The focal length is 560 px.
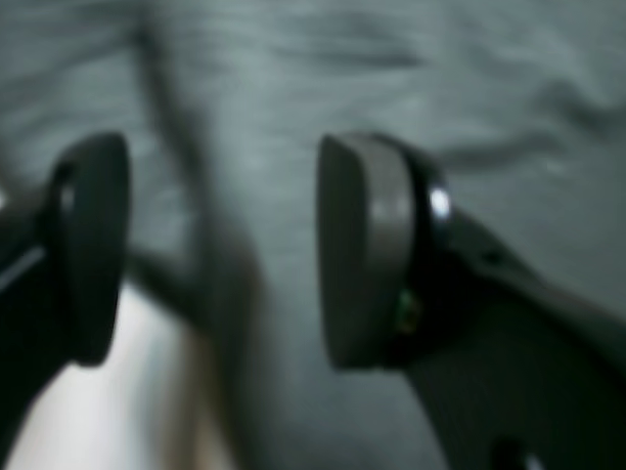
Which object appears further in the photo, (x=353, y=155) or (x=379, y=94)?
(x=379, y=94)

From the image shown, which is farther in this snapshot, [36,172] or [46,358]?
[36,172]

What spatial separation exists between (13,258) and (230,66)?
11.7cm

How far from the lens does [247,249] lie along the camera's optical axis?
169mm

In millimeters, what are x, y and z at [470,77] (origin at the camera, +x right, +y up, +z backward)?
(57, 58, -213)

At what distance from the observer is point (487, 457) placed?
0.083 m

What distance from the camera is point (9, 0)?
5.88 inches

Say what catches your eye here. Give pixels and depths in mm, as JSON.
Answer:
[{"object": "t-shirt", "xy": [486, 34], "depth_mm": 219}]

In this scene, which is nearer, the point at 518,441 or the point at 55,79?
the point at 518,441

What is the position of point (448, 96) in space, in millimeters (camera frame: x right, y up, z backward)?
(48, 50, -207)

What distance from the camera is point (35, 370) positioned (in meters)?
0.081

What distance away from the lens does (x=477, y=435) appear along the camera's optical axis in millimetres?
84

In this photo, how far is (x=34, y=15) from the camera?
0.497 feet

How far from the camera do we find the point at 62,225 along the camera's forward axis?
8.0 cm

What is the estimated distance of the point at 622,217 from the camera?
0.234 meters

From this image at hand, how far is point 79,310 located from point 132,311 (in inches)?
2.90

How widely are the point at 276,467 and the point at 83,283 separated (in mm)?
104

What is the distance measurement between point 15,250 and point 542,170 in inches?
7.69
